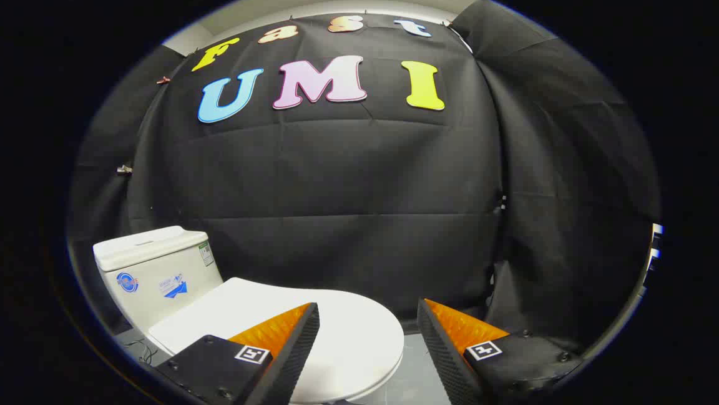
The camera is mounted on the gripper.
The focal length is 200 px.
Of the spot at (376, 115) and the spot at (216, 279), which one is farther from the camera? Tell me briefly.

The farther one is the spot at (376, 115).

What's the z-distance of the spot at (467, 146) from the camera? Tell me briefly.

Depth: 71.3 centimeters.

i need the depth for the spot at (220, 179)
Tell me briefly.

About 64.4 centimeters.

how far away is the spot at (376, 115) from the spot at (220, 132)
Tell me briefly.

I'd say 62.5 centimeters.

Tell me the distance between the spot at (220, 179) and the spot at (467, 146). Tell me briefly.

Around 96.5 centimeters, point to point.

what is distance of the spot at (304, 130) to the camera
Tell me briefly.

Approximately 67.6 centimeters.

How far apart, point to point, are the spot at (372, 72) and the spot at (304, 130)? Tell me briefly.

It comes to 40.7 centimeters.

